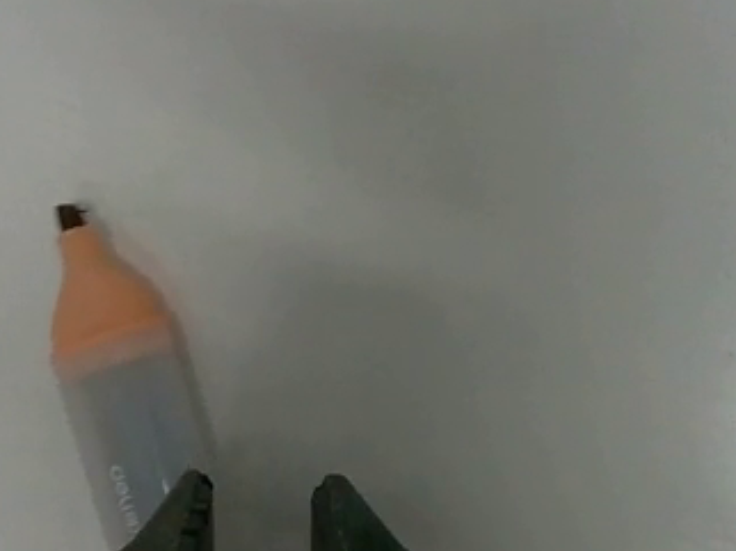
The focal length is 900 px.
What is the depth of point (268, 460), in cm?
15.9
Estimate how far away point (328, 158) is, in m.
0.15
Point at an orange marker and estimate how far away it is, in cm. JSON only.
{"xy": [113, 337], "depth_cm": 15.7}
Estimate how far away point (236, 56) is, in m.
0.15
